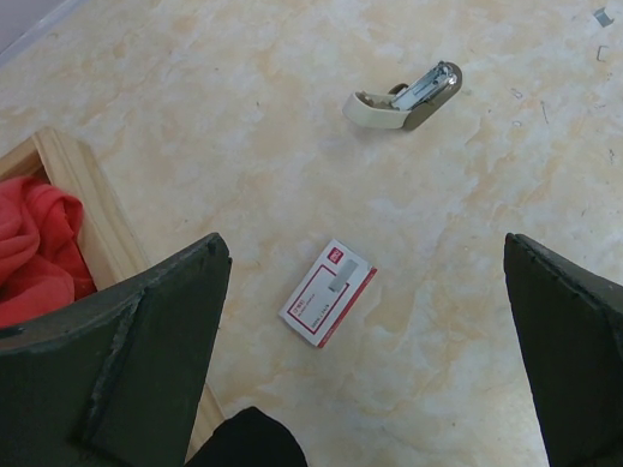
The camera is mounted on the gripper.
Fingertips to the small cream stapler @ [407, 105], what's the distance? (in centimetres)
Around 22.3 cm
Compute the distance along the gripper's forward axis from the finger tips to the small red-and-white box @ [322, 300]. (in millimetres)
Around 70 mm
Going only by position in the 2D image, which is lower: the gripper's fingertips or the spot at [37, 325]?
The spot at [37, 325]
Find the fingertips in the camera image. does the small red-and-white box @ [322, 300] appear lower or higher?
Lower
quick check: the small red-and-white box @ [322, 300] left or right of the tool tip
Left
